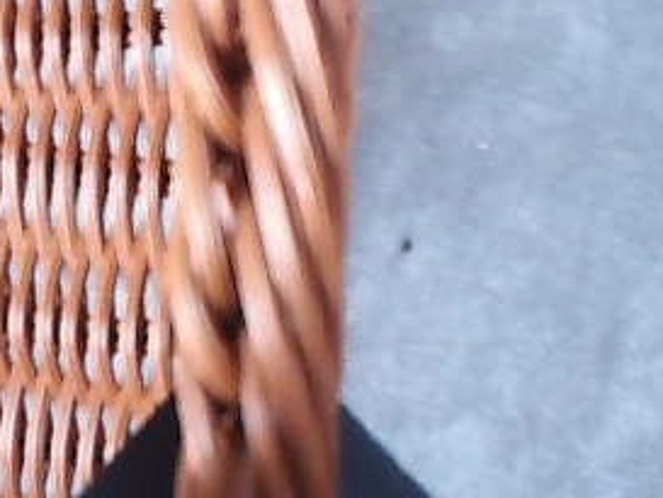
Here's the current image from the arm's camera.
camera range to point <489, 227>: 11.2 inches
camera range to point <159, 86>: 6.9 inches
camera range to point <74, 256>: 7.1 inches
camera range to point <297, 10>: 3.4 inches
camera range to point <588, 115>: 10.9 inches
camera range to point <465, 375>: 11.2 inches
